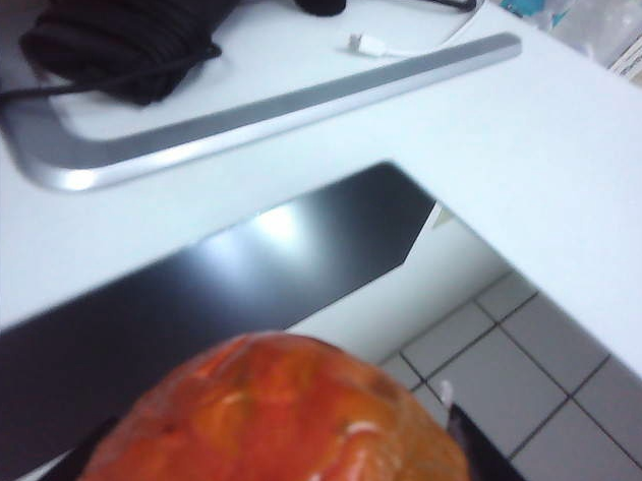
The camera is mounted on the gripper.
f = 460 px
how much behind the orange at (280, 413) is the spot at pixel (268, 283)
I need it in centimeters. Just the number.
10.0
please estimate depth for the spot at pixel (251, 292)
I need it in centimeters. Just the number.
17.1
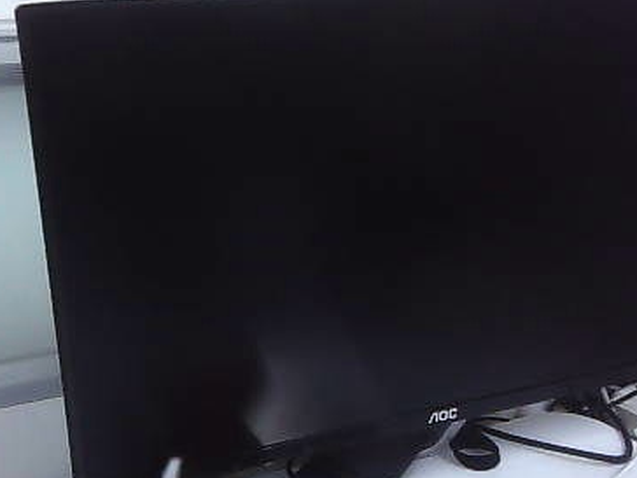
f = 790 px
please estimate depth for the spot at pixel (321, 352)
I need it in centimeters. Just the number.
54.8
